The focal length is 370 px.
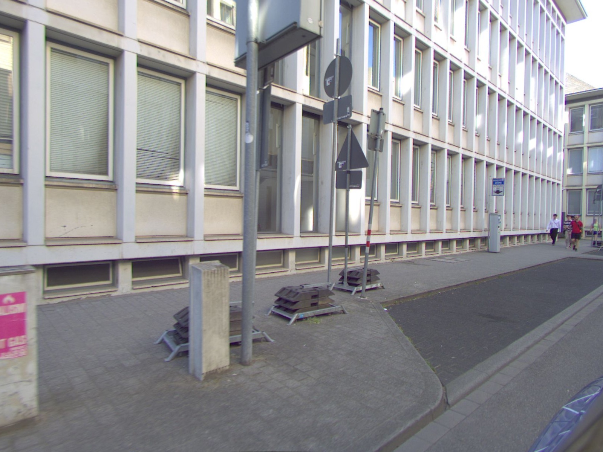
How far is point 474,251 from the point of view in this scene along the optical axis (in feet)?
52.4

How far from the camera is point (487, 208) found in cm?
1723

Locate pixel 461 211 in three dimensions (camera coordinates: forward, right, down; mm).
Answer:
(15171, 6221, -539)

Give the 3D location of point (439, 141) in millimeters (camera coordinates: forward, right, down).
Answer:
(13714, 4900, -2888)

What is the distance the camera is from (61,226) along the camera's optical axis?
5.43 m

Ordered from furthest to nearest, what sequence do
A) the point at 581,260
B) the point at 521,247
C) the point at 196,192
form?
the point at 521,247 → the point at 581,260 → the point at 196,192

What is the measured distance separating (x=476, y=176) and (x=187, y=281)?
530 inches

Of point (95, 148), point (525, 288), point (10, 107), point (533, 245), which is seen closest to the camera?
point (10, 107)

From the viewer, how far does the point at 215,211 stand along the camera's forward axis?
24.2 feet

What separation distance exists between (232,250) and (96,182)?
283 centimetres

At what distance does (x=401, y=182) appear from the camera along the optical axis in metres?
12.5

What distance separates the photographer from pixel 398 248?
41.0ft

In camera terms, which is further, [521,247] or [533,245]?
[533,245]

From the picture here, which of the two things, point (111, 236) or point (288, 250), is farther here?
point (288, 250)

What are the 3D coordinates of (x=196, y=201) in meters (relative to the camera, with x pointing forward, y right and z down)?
(6.79, -1.95, -0.43)

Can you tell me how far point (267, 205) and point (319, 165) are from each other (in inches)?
139

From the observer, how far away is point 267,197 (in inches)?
484

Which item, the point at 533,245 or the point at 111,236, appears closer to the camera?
the point at 111,236

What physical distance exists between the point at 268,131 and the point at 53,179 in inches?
138

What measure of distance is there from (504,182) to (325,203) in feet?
34.8

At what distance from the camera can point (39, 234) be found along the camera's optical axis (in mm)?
5036

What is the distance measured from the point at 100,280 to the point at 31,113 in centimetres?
258

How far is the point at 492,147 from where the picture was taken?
18.0 meters
